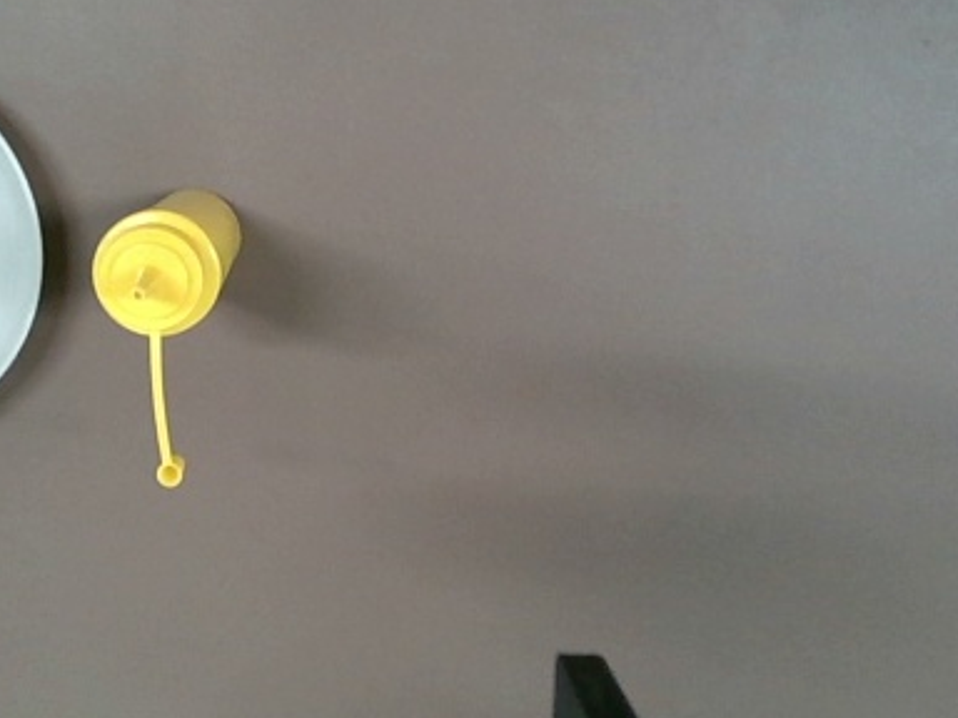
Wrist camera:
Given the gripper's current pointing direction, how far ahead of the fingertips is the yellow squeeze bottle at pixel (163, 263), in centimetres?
19.5 cm.
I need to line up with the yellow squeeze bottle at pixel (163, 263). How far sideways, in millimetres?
52 mm left.
